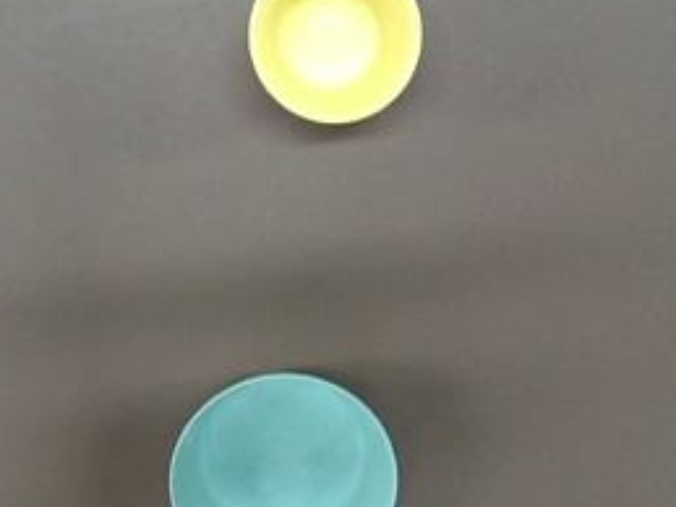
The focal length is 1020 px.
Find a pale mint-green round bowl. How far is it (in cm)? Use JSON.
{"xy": [285, 469], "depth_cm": 57.9}
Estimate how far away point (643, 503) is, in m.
0.587
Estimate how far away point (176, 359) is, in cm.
56.2
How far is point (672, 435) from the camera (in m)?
0.578
